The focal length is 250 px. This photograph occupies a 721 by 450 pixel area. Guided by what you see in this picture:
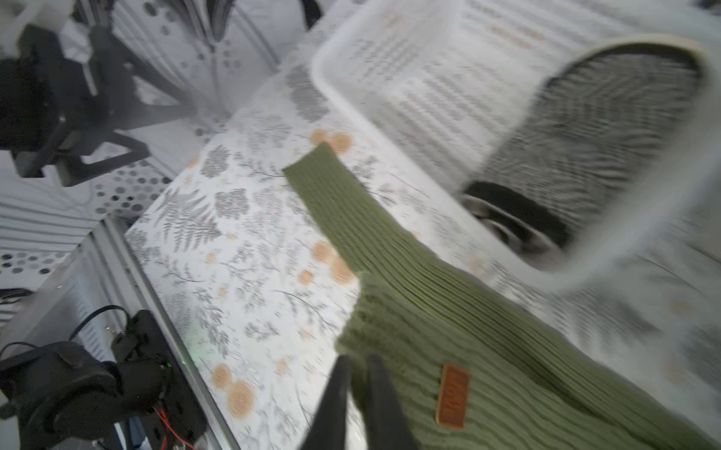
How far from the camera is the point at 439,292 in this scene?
0.292m

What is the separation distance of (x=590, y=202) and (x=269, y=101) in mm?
466

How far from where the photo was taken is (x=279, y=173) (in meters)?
0.405

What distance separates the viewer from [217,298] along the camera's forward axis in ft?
1.221

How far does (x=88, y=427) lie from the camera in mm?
253

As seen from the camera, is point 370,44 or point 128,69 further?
point 370,44

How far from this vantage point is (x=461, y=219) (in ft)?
0.715

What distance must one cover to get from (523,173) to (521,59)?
0.786 ft

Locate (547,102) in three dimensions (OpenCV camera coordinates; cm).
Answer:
(19.4, -11.6, 25.6)

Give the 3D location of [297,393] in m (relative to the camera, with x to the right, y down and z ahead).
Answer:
(-0.072, 0.192, 0.308)

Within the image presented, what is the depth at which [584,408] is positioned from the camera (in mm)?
231

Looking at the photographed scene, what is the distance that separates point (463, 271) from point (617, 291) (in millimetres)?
147

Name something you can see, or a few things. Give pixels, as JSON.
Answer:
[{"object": "brown leather label", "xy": [453, 395]}]

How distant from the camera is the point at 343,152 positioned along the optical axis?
386 mm

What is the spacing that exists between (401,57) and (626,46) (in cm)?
24.7

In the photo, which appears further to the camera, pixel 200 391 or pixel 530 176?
pixel 200 391

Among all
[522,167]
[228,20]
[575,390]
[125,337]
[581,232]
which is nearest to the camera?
[581,232]

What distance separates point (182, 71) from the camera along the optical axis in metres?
0.445
